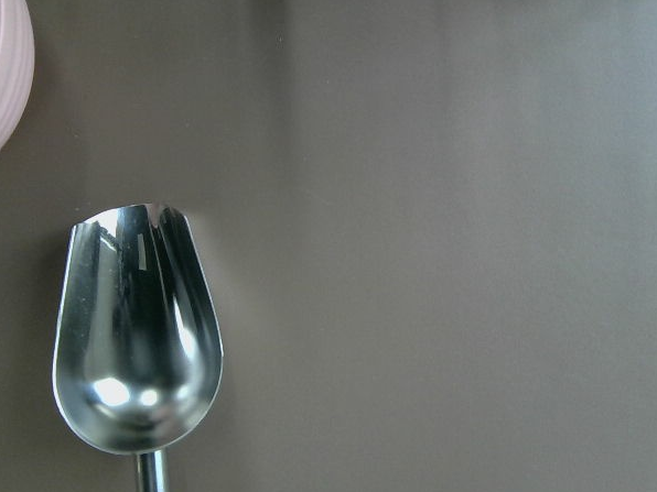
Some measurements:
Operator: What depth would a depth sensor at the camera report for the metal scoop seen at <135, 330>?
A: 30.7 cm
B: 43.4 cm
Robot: A: 30.7 cm
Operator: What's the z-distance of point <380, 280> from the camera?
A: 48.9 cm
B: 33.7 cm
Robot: B: 33.7 cm
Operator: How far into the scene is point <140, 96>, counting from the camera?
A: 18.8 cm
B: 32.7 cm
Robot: B: 32.7 cm
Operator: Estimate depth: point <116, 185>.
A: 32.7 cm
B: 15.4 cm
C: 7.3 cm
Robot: A: 32.7 cm
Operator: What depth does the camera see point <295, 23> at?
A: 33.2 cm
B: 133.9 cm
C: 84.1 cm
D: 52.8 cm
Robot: A: 33.2 cm
